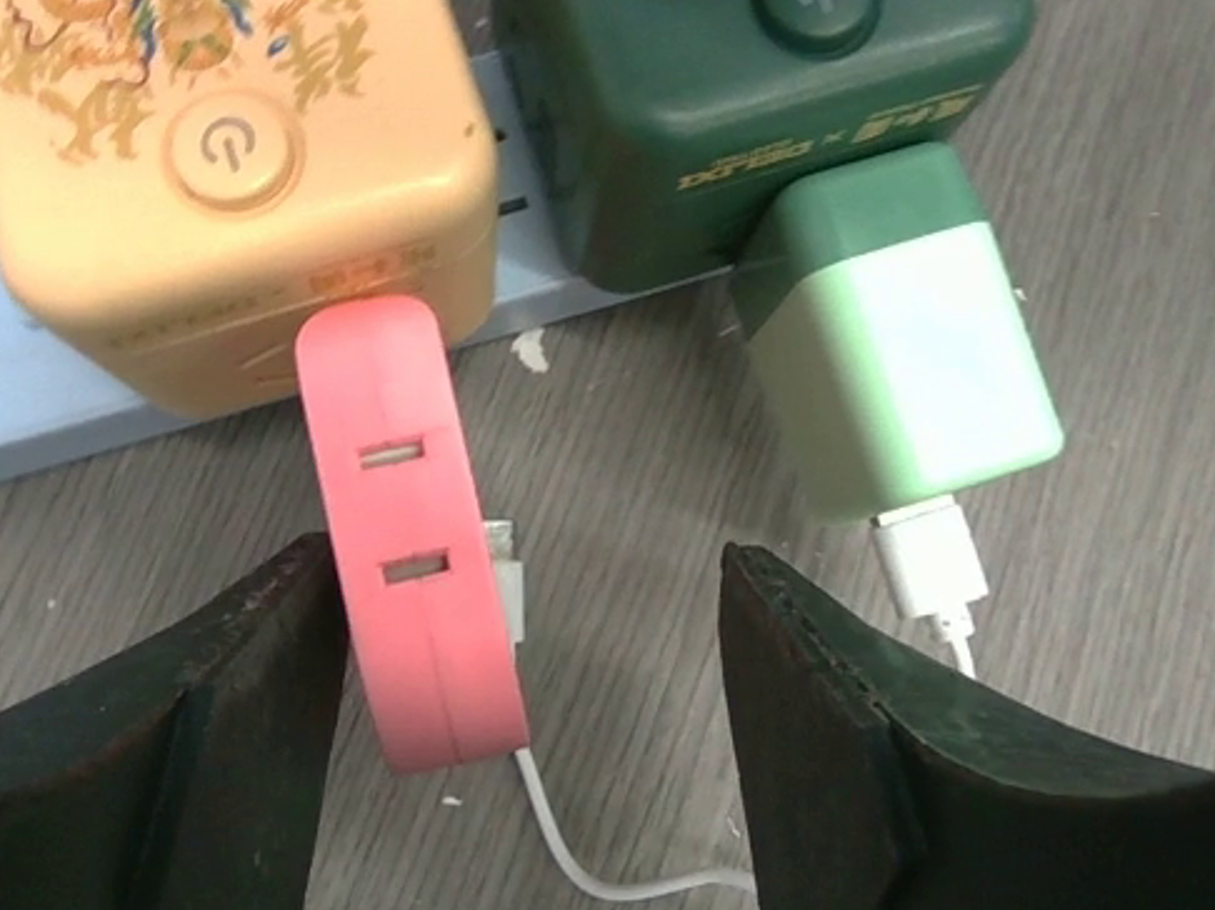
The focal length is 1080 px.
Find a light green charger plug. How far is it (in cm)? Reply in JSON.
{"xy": [891, 353], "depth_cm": 13.5}
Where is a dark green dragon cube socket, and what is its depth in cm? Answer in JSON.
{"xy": [766, 3], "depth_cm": 12.2}
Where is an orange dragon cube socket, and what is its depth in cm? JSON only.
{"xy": [228, 128], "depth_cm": 11.5}
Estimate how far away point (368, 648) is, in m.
0.114
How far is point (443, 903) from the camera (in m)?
0.184
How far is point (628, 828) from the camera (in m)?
0.188
